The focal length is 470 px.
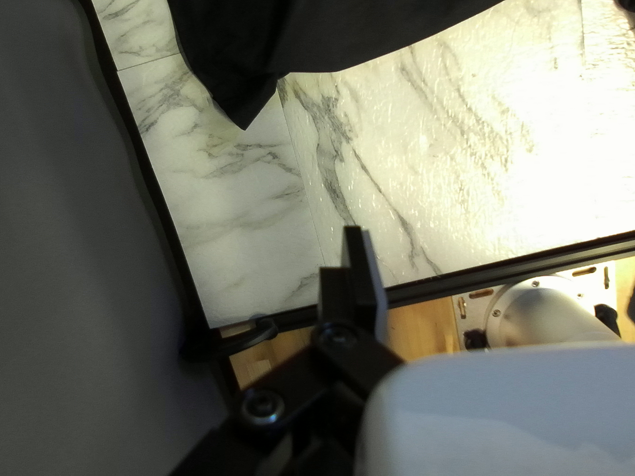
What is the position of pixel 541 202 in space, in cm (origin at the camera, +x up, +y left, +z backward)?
(3.8, -24.7, -54.2)

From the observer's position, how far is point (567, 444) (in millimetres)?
67

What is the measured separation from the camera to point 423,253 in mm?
560

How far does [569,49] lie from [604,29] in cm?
3.5

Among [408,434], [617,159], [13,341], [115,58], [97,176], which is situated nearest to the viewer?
[408,434]

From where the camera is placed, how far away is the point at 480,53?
1.623ft

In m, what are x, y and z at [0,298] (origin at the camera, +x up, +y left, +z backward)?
(-0.040, 0.209, -0.312)

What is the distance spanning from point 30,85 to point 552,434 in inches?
17.26

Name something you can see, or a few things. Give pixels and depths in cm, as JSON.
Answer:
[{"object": "shirt", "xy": [335, 35], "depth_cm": 46.9}]

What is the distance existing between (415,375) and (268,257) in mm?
486

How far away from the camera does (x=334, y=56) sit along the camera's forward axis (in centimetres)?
48.2

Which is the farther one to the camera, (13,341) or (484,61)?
(484,61)

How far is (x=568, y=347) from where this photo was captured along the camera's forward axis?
0.280 ft

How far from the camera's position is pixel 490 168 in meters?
0.531

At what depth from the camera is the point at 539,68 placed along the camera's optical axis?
49.9 cm

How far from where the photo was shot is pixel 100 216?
1.449ft

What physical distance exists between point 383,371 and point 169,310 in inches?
19.14

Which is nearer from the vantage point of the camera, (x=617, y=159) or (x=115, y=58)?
(x=115, y=58)
